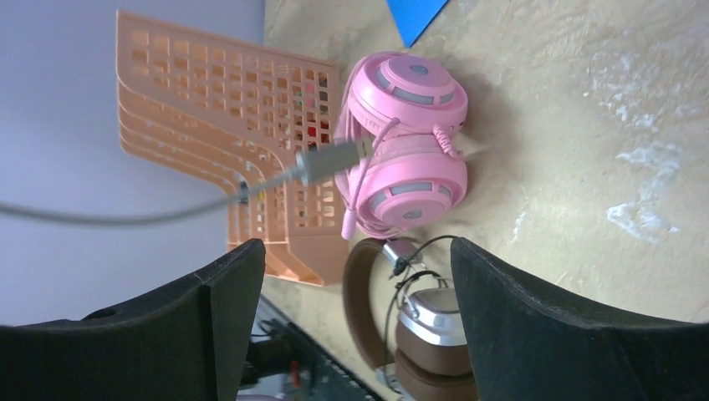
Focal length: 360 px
### The dark ear cushion at 420,384: nearer than 40 cm to the end effector's fingertips? (Y/N)
Y

### The pink headset: nearer than 40 cm to the end effector's fingertips? (Y/N)
Y

